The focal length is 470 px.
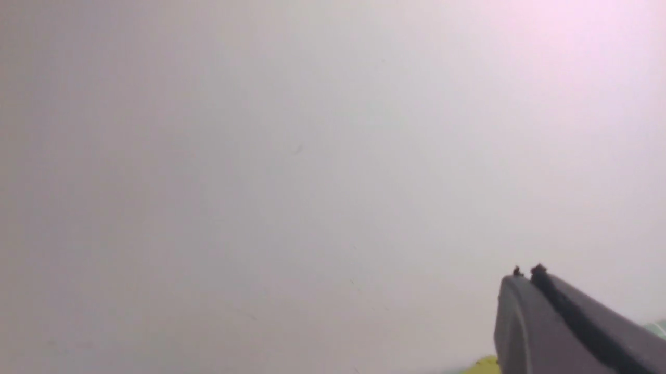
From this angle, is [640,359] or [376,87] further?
[376,87]

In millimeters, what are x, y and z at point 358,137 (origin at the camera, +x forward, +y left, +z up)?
(631, -34, 73)

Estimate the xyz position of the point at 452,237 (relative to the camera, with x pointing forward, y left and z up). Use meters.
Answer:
(0.669, -0.169, -0.065)

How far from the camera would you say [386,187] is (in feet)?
2.126

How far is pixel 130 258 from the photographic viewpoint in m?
0.649

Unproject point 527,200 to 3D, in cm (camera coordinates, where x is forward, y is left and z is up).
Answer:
(66.3, -27.2, -1.3)

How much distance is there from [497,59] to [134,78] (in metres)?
0.468

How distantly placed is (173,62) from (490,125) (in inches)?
16.63

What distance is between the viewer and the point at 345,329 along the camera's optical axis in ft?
2.267

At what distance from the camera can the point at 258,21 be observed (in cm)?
59.5

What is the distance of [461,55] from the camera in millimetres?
617

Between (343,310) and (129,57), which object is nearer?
(129,57)

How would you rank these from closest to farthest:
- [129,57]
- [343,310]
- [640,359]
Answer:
[640,359] < [129,57] < [343,310]

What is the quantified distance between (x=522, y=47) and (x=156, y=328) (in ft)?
2.069

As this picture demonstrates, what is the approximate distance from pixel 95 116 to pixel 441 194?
468 millimetres

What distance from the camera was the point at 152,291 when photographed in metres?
0.661

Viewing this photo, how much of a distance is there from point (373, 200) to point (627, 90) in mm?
372

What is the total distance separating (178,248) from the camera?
0.650m

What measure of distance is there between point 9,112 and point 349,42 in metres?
0.442

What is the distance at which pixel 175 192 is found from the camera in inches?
24.90

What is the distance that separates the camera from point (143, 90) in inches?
23.75

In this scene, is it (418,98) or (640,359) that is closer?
(640,359)

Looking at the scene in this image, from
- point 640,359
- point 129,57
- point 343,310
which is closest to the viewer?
point 640,359
